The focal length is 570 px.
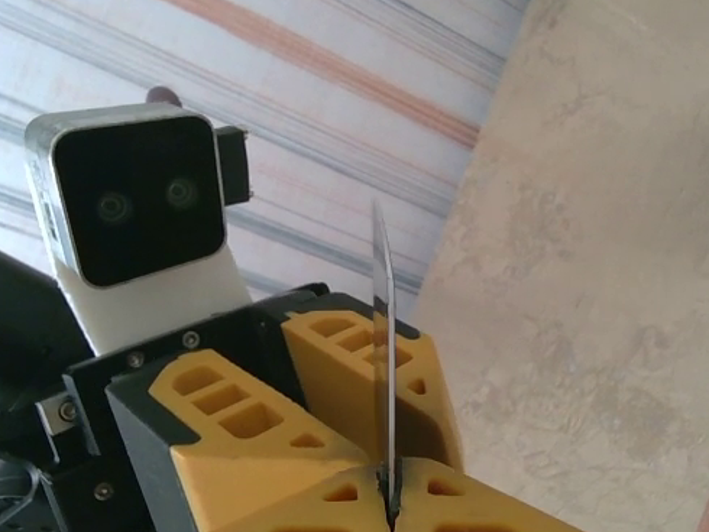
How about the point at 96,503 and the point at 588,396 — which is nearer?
the point at 96,503

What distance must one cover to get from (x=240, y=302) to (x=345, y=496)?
0.368 feet

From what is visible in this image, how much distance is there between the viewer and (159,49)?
2.283ft

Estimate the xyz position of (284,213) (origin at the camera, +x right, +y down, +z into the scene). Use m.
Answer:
(-0.091, -0.069, 0.756)

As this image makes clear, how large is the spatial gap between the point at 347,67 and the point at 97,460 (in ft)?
2.23

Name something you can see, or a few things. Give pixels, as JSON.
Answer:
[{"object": "thin blade", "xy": [384, 304]}]

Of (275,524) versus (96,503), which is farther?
(96,503)

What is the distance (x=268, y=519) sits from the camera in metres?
0.07

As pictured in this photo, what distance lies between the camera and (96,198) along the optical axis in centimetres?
14.8

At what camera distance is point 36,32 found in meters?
0.66

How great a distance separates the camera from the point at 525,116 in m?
0.64

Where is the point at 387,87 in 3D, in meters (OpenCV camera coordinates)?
(0.044, -0.239, 0.769)

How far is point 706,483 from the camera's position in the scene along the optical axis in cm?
29.0

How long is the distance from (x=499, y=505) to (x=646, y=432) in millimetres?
318

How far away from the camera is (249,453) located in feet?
0.35

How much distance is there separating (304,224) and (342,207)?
0.06m

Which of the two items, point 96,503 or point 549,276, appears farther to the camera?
point 549,276

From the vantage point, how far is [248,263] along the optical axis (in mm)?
751
